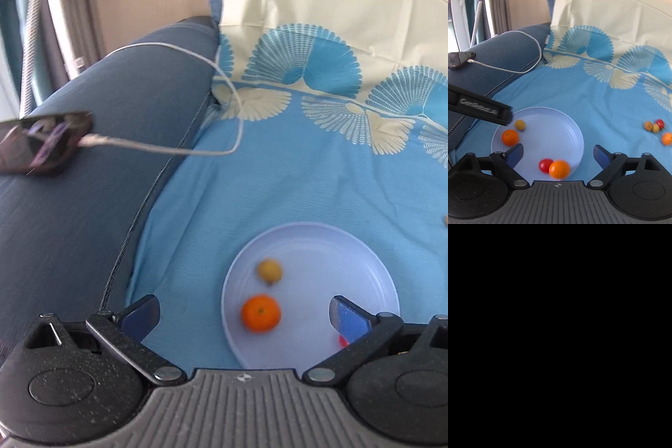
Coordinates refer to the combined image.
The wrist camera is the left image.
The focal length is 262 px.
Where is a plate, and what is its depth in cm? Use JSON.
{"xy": [377, 260], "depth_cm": 27.7}
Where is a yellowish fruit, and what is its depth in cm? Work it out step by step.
Pixel: (269, 270)
Opposite edges: (260, 261), (280, 280)
Apparent size = sqrt((280 - 260)^2 + (280 - 261)^2) = 28 px
Physical size: about 2.9 cm
Depth = focal length * physical size / apparent size = 262 * 2.9 / 28 = 27.1 cm
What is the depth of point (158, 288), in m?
0.269
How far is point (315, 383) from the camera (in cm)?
5.7
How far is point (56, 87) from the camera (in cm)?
49.1
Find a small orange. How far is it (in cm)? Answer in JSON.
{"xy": [261, 313], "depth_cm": 23.1}
